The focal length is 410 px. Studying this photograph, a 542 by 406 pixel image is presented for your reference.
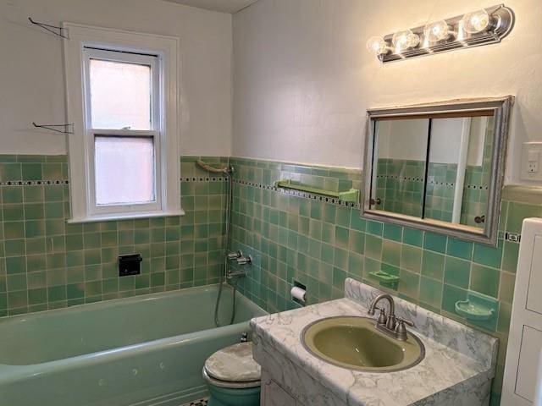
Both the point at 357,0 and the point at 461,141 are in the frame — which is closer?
the point at 461,141

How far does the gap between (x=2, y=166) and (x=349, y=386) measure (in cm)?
225

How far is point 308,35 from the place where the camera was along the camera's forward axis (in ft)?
7.20

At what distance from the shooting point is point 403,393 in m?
1.23

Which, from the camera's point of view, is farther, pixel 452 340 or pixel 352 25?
pixel 352 25

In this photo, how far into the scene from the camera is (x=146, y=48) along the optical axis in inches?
106

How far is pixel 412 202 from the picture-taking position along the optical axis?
5.51ft

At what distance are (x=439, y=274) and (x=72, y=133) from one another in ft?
7.24

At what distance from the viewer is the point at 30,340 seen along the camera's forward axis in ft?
8.26

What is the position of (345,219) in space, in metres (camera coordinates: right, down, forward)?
(0.36, 0.08, 2.01)

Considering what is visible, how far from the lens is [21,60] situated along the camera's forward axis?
2.37 meters

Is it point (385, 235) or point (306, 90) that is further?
point (306, 90)

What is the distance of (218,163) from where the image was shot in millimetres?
3039

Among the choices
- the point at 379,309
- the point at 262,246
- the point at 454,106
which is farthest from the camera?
the point at 262,246

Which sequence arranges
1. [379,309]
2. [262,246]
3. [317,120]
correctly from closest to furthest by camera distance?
[379,309]
[317,120]
[262,246]

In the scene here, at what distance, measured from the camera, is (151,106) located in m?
2.86

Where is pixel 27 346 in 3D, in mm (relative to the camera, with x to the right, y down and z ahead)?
(-1475, 870, 2506)

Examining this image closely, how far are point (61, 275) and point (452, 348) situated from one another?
229 cm

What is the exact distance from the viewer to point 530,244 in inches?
47.1

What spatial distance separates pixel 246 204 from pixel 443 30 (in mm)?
1742

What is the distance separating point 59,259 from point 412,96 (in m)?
2.26

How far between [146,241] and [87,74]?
1.14m

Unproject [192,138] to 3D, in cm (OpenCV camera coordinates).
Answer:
(-56, -46, 294)
